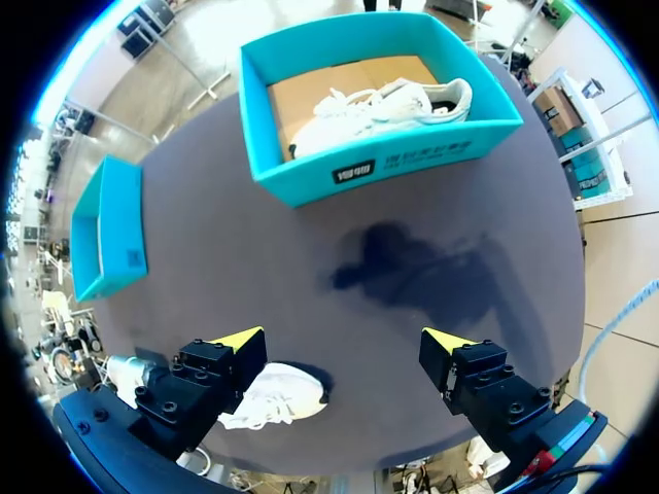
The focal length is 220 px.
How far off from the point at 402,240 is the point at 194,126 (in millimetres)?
531

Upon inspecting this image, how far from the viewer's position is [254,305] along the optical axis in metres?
0.35

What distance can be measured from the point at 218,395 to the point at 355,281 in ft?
0.95

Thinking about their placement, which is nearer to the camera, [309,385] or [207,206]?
[309,385]

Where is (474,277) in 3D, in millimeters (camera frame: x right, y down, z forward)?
(226, 42, 327)

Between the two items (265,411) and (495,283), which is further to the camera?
(495,283)

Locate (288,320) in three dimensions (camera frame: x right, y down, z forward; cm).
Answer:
(-9.2, 11.3, 34.3)

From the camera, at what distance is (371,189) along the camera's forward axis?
0.34 metres

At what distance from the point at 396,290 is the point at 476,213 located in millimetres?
197

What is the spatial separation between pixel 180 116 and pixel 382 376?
2228 millimetres

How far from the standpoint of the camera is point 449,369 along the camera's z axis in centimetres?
8.0

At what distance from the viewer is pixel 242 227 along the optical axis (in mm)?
347

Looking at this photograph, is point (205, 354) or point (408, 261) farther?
point (408, 261)

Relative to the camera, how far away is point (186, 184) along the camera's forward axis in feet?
1.17

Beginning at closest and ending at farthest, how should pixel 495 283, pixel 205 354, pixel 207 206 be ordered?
pixel 205 354 → pixel 495 283 → pixel 207 206

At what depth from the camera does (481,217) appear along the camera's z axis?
12.83 inches

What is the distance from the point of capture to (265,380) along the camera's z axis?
0.969 ft

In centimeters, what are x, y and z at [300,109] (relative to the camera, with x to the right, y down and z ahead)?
(-8.2, -27.0, 33.7)

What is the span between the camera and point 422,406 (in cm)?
32.9

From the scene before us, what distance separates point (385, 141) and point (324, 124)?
11.4 centimetres

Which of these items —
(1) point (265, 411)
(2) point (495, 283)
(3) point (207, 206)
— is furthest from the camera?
(3) point (207, 206)

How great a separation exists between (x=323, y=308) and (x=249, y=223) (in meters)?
0.19

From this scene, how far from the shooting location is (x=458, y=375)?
0.235 feet
